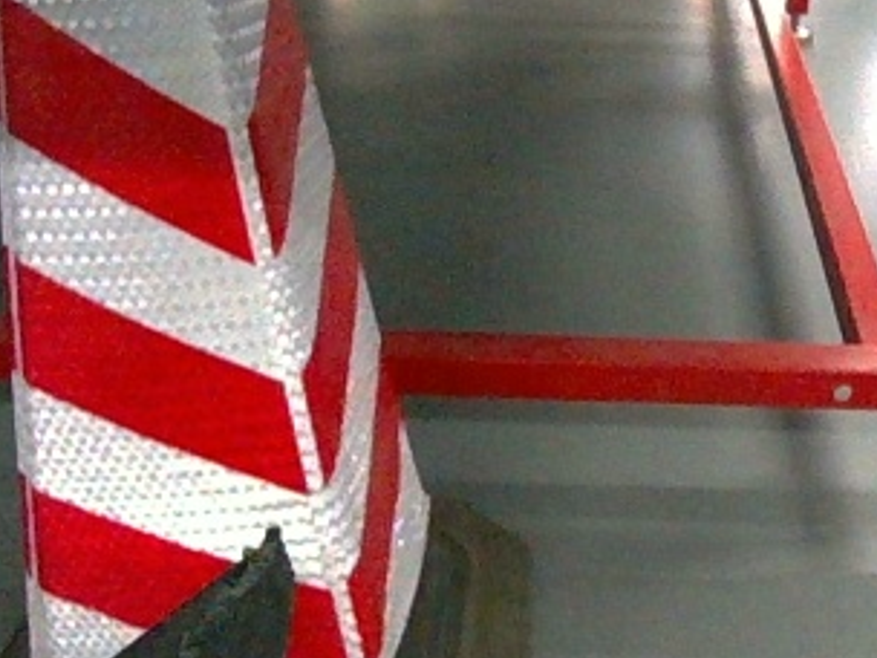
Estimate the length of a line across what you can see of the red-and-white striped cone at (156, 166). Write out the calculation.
Physical span ≈ 16.5 cm
Edge pixels: (0, 177), (331, 155)
Span in pixels = sqrt((331 - 0)^2 + (177 - 155)^2) = 332 px
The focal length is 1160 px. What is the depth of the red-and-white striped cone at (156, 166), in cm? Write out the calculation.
Distance from the camera = focal length * physical span / span in pixels = 1160 * 16.5 / 332 = 57.7 cm
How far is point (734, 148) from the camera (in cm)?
164.2
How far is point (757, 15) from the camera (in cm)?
176.5
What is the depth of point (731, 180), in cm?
154.6
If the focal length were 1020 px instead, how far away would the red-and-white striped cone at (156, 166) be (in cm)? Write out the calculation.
Distance from the camera = focal length * physical span / span in pixels = 1020 * 16.5 / 332 = 50.7 cm
